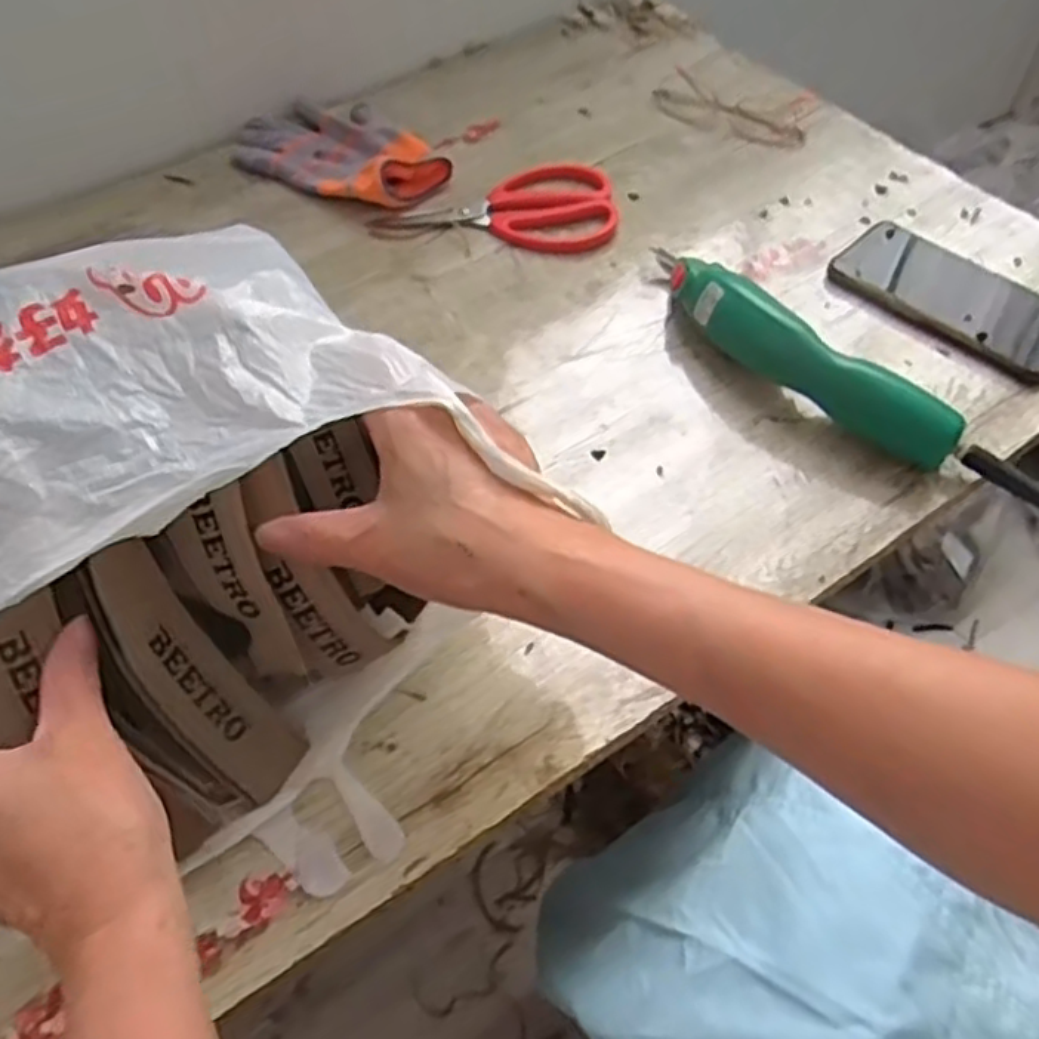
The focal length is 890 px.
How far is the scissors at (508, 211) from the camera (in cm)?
68.1
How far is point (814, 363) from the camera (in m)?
0.541
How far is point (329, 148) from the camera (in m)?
0.699
